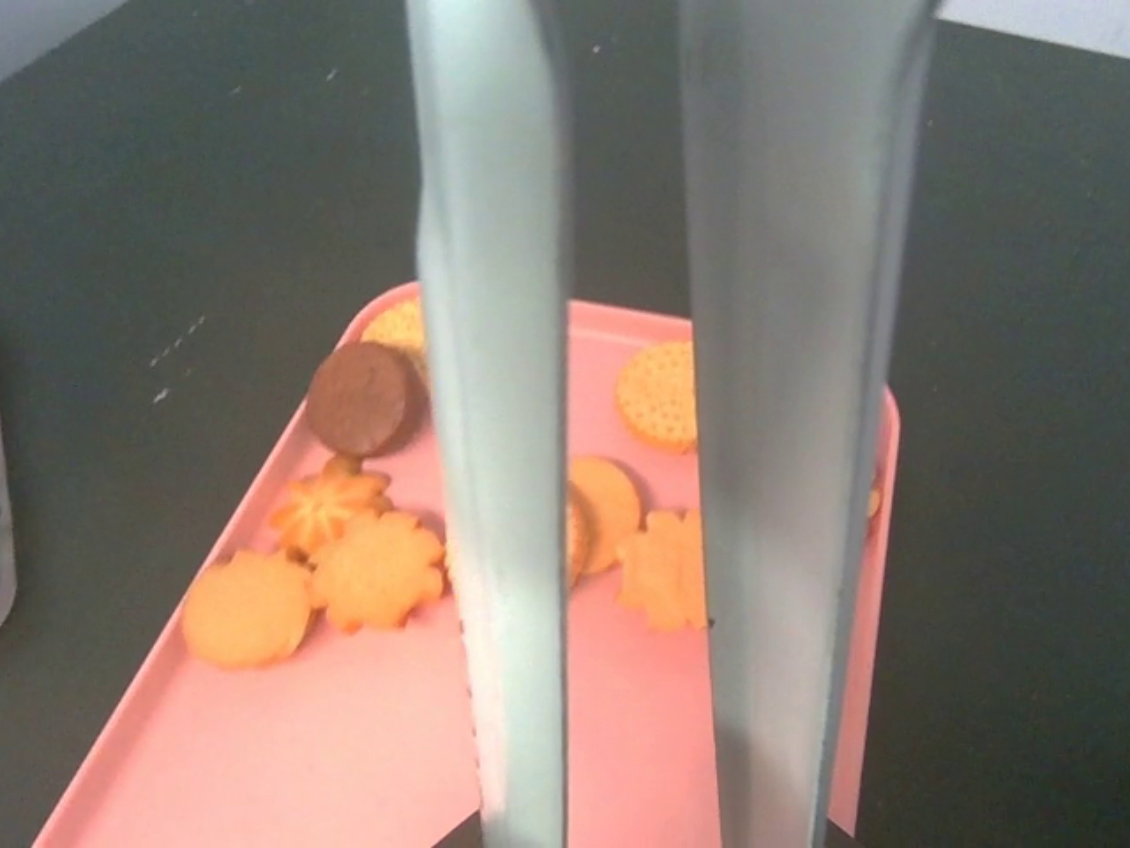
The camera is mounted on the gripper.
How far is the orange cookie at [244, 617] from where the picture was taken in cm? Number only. 24.0
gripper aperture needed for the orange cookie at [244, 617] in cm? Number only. 4.1
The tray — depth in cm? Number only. 23.2
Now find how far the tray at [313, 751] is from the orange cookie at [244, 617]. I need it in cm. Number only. 4.7
